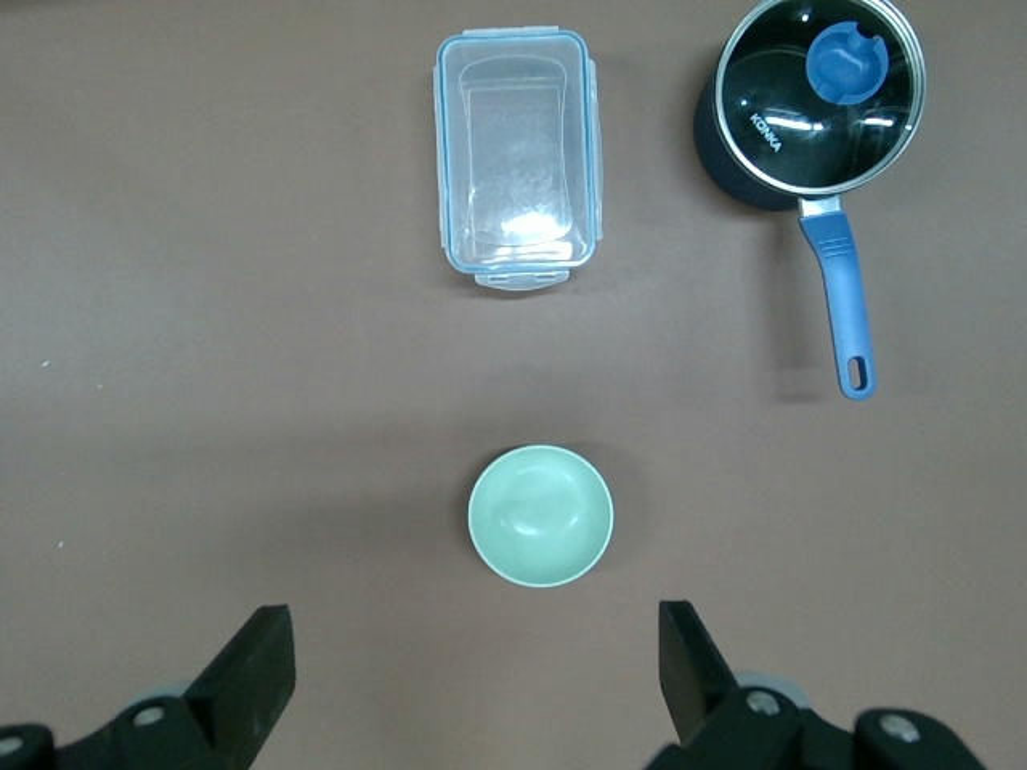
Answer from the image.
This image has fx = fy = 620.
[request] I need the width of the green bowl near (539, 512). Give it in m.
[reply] 0.137 metres.
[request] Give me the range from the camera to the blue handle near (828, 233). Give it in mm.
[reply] 526 millimetres.
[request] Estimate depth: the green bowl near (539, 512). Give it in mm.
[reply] 613 millimetres.
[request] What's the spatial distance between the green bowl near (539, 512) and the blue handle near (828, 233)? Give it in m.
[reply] 0.363 metres.
